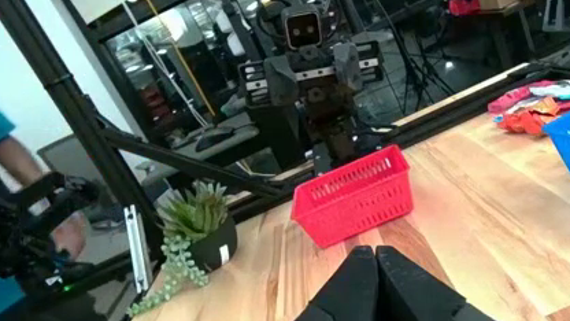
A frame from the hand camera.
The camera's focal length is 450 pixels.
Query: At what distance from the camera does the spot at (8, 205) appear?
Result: Close to 81.6 cm.
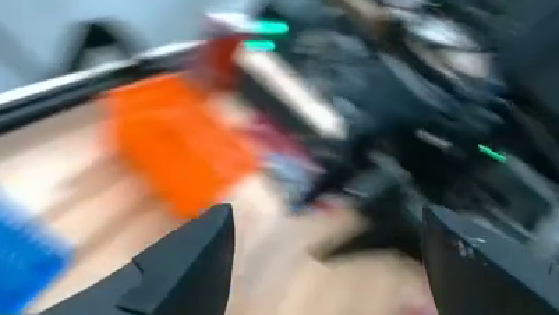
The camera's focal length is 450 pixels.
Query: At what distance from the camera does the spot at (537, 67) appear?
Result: Close to 21.0 cm.
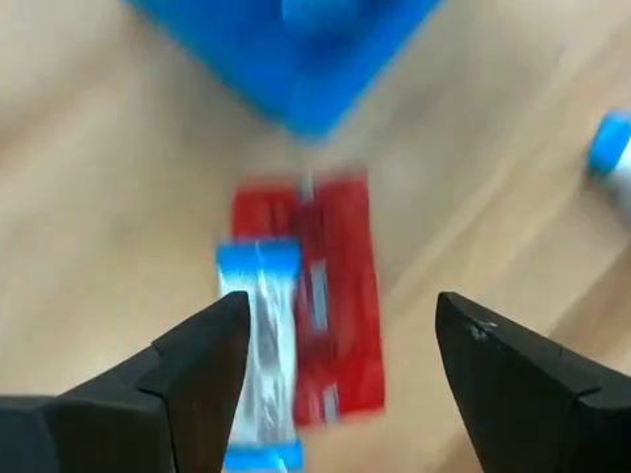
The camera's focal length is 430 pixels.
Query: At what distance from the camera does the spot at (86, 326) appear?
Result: Close to 17.0 cm.
